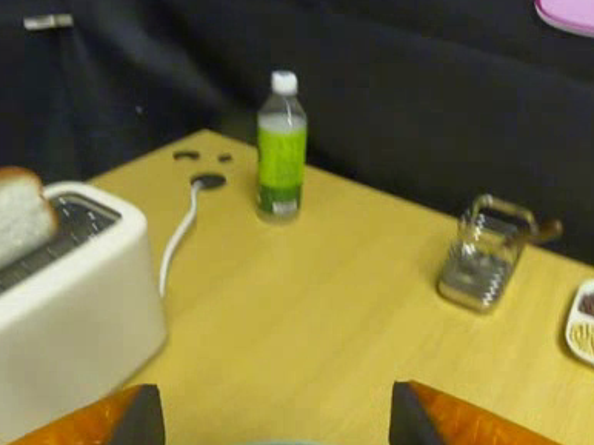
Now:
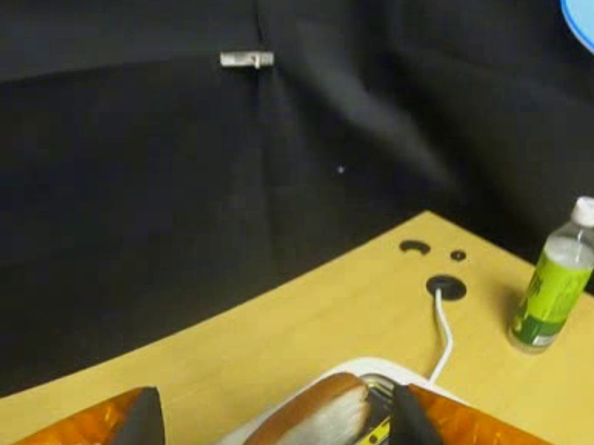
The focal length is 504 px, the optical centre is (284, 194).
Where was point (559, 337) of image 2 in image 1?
[303, 209]
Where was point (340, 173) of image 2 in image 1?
[139, 112]
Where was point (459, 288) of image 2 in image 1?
[218, 181]
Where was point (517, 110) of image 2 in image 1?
[260, 30]
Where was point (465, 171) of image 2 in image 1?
[230, 91]
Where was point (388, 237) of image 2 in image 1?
[164, 151]
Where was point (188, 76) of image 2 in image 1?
[0, 39]
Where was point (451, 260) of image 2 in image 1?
[217, 162]
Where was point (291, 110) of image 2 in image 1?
[90, 61]
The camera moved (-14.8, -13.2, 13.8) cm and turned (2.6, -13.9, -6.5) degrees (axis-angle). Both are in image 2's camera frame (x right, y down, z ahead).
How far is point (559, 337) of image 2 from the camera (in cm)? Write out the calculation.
In image 1: (303, 209)
Lens distortion: too large to triangulate
Depth by eye ≈ 52.9 cm
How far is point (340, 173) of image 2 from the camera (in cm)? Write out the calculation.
In image 1: (139, 112)
Lens distortion: too large to triangulate
Depth by eye ≈ 101.8 cm
